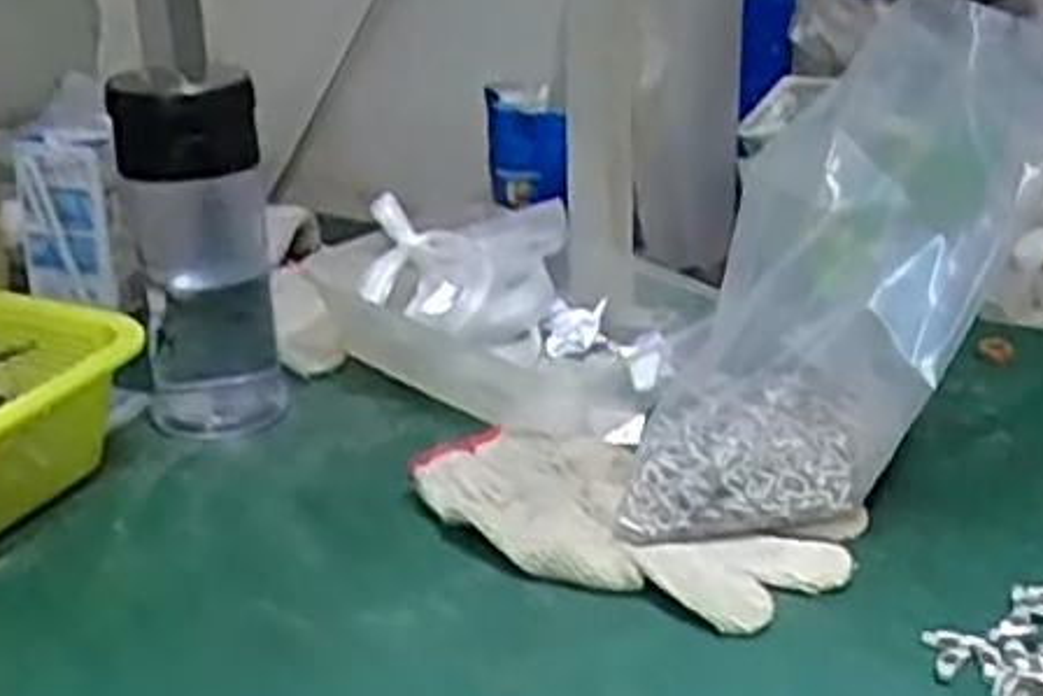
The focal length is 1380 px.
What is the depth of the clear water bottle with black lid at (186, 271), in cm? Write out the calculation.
Opposite edges: (173, 67), (226, 433)
True span ≈ 19.2 cm
Span in the image = √((226 − 173)² + (433 − 67)²) = 370 px
Depth = focal length × true span / span in the image = 1380 × 19.2 / 370 = 71.6 cm
